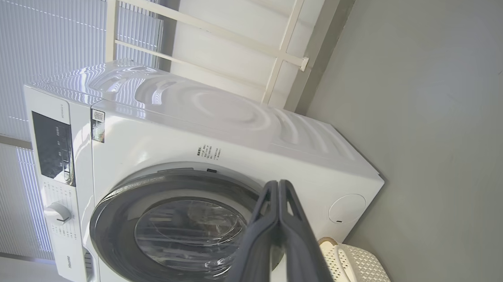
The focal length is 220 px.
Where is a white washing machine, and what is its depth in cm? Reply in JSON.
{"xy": [162, 150], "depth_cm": 43.5}
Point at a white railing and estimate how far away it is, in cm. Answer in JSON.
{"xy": [220, 31], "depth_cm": 103.6}
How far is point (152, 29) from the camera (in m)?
0.986
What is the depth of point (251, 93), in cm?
121.4
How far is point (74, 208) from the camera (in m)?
0.476
